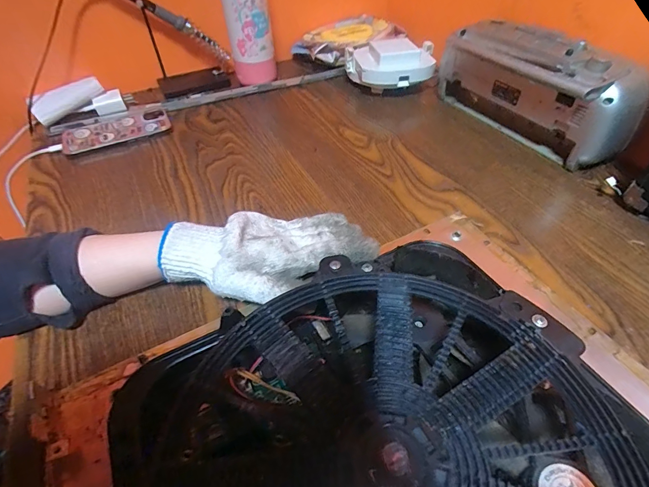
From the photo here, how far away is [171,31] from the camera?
66.9cm

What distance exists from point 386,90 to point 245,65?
0.227m

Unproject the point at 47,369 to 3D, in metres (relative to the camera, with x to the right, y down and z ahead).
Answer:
(-0.222, 0.101, 0.298)

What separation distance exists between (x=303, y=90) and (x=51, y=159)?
1.260ft

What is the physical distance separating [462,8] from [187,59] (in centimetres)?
64.2

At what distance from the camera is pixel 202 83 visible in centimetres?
61.6

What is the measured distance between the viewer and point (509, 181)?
0.430 meters

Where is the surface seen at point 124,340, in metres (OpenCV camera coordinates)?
(-0.169, 0.082, 0.314)

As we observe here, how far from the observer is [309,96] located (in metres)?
0.586

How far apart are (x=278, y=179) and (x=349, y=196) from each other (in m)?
0.099

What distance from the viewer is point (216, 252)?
31.0cm

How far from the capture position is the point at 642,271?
1.105ft

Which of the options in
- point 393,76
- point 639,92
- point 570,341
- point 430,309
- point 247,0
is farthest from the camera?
point 393,76

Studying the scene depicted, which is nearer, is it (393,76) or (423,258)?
(423,258)

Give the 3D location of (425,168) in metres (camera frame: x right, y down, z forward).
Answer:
(0.127, -0.095, 0.453)

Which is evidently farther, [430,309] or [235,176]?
[235,176]

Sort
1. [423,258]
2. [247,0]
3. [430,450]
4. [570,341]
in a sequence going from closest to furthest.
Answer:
[430,450] < [570,341] < [423,258] < [247,0]

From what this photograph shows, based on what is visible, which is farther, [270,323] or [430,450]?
[270,323]

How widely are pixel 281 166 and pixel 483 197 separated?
0.252 metres

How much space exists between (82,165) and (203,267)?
373 mm

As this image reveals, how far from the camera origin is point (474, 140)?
490 mm

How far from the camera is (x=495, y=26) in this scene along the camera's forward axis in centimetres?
47.0

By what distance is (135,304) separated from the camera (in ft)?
1.108
